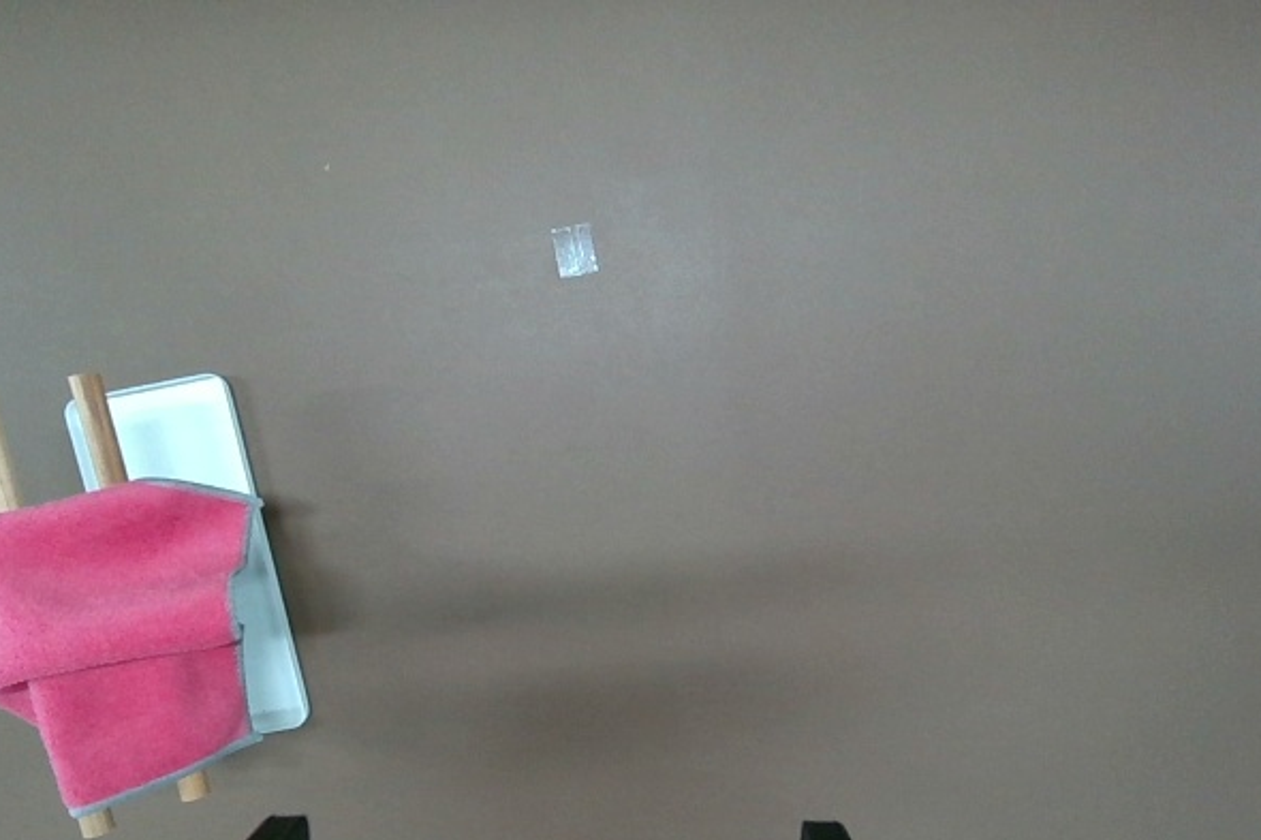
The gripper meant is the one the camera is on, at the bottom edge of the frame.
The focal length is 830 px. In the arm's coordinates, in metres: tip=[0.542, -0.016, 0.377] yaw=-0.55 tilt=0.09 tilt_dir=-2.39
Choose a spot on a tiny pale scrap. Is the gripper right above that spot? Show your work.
Tiny pale scrap: at (578, 255)
Where the gripper would land: (609, 517)
Gap right in the picture ≈ -0.015 m
Gap up in the picture ≈ 0.167 m
Picture right, in the arm's axes = (cos(yaw), sin(yaw)) = (cos(-0.55), sin(-0.55)) = (0.853, -0.523)
Picture up, in the arm's axes = (-sin(yaw), cos(yaw)) = (0.523, 0.853)
Move = gap right × picture right + gap up × picture up = -0.015 × (0.853, -0.523) + 0.167 × (0.523, 0.853) = (0.075, 0.150) m
Goal = tip + move = (0.542, -0.016) + (0.075, 0.150) = (0.617, 0.134) m
Distance to move = √(0.075² + 0.150²) = 0.168 m
Lined up (within 0.02 m)? 0.168 ≥ 0.02, so no
